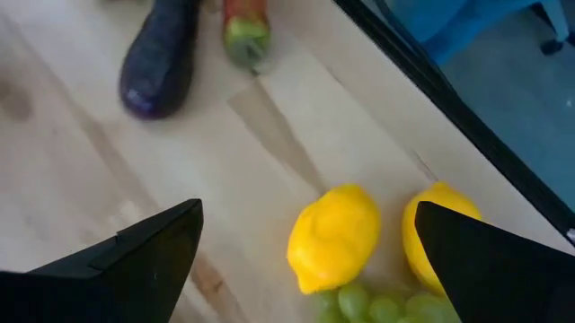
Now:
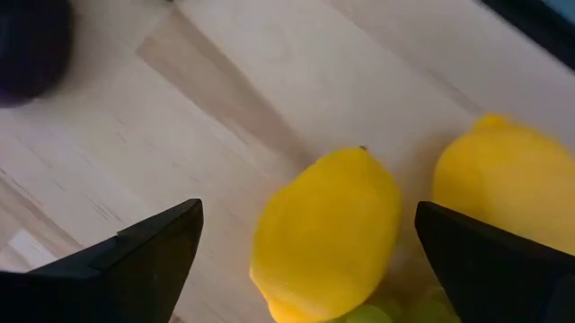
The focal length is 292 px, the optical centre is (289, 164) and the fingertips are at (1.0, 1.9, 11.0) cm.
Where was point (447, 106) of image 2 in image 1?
[415, 171]
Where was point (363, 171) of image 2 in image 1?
[361, 199]
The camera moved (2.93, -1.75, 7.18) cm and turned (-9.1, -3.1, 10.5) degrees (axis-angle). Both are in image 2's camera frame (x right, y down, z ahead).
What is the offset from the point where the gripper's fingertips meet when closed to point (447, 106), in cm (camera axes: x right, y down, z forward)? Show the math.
In image 1: (415, 171)
Lens distortion: small, but the point shifts too little to triangulate reliably
Depth ≈ 14.5 cm
Right of the camera = (x − centre x) × depth ÷ focal length = (447 − 289) × 14.5 ÷ 292 = 7.8 cm
Down from the camera = (y − centre y) × depth ÷ focal length = (106 − 164) × 14.5 ÷ 292 = -2.9 cm
Offset = (right, down, depth) − fingertips = (7.8, -2.9, 14.5) − (1.0, 1.9, 11.0) = (6.8, -4.8, 3.5) cm
Between the fingers? no
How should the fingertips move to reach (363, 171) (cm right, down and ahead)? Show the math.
In image 1: (361, 199)
Lens distortion: small
Without the rotation = (361, 199) rotated by (9.1, 3.1, -10.5) degrees = (379, 138)
Disparity in y = 138 − 171 = -33 px
Pixels from centre = 138 − 164 = -26 px
Depth = (focal length × move down − pixels from centre × move ahead) ÷ disparity = (292 × (-1.75) − (-26) × 7.18) ÷ (-33) = (-511 − (-186.68)) ÷ (-33) = -324.32 ÷ (-33) = 9.8 cm
Right of the camera = (x − centre x) × depth ÷ focal length = (363 − 289) × 9.8 ÷ 292 = 2.5 cm
Down from the camera = (y − centre y) × depth ÷ focal length = (171 − 164) × 9.8 ÷ 292 = 0.2 cm
Offset = (right, down, depth) − fingertips = (2.5, 0.2, 9.8) − (1.0, 1.9, 11.0) = (1.5, -1.7, -1.2) cm
Between the fingers? no
